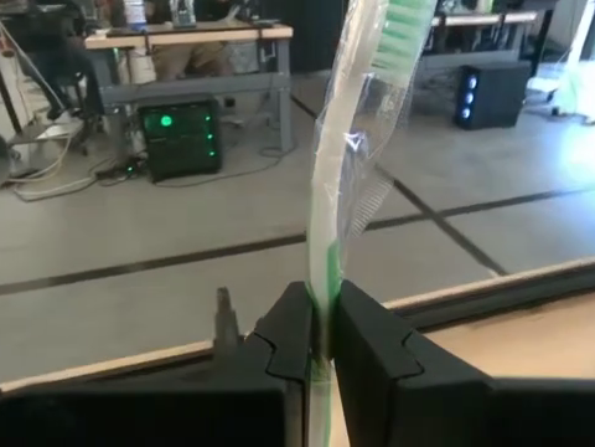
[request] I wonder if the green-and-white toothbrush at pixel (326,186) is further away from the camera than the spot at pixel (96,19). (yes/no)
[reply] No
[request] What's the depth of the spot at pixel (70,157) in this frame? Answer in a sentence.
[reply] The camera is 3.06 m from the spot at pixel (70,157).
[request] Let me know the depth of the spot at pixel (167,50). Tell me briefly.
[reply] Estimated at 2.72 m.
